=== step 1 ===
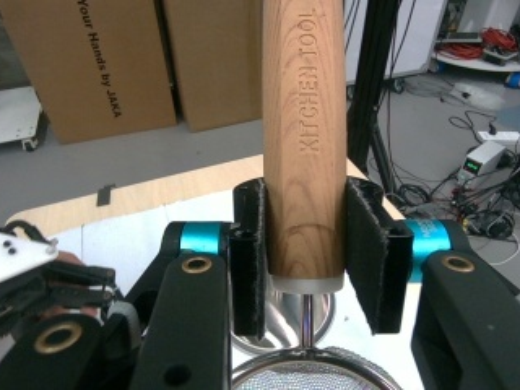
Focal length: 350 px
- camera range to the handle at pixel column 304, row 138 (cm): 10
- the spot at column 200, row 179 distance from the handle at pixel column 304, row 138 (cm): 55
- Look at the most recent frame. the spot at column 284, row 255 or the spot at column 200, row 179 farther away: spot at column 200, row 179
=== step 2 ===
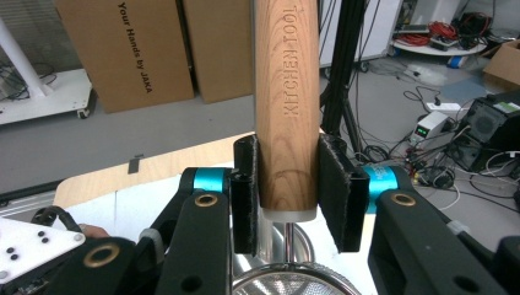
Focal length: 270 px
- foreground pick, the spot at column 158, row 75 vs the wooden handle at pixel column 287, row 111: wooden handle at pixel column 287, row 111
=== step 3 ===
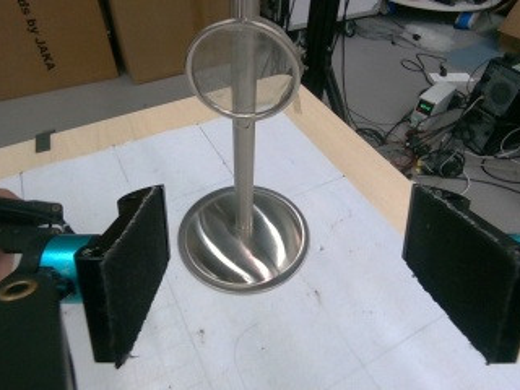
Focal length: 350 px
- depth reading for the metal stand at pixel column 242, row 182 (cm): 35
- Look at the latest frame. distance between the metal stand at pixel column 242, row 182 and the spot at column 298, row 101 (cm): 32
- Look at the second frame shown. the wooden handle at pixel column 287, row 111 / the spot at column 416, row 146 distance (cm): 159
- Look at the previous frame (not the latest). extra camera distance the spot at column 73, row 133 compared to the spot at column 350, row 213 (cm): 165
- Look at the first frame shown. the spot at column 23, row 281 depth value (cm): 28
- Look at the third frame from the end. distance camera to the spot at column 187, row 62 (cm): 175
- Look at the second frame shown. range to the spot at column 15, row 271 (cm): 21
